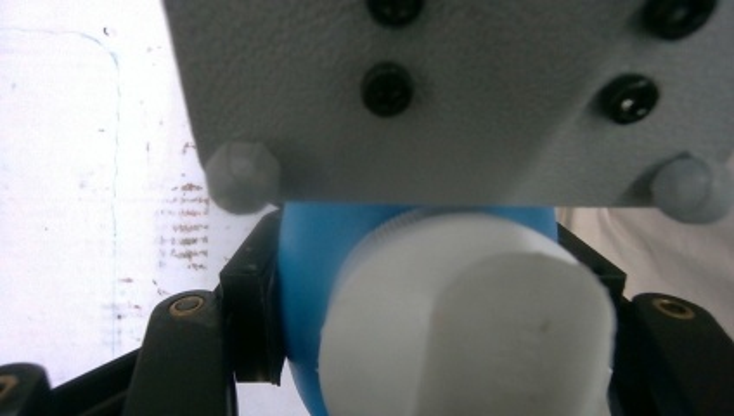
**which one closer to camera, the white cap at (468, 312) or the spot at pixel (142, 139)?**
white cap at (468, 312)

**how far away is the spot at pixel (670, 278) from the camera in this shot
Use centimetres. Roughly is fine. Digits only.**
32

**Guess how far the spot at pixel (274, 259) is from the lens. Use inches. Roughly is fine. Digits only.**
3

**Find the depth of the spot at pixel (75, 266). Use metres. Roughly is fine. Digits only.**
0.31

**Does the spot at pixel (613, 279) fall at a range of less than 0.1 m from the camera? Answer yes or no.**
yes

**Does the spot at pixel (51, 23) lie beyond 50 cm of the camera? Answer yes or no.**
no

